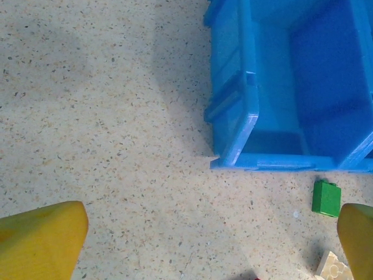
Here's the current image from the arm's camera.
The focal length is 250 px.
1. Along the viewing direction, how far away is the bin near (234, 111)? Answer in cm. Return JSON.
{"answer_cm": 22.8}
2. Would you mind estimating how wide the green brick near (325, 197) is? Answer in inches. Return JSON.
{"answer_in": 1.4}
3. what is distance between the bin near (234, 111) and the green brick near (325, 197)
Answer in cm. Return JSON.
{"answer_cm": 19.0}
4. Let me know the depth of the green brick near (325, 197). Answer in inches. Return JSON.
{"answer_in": 12.7}
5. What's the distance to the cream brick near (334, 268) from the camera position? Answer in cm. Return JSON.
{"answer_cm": 30.2}
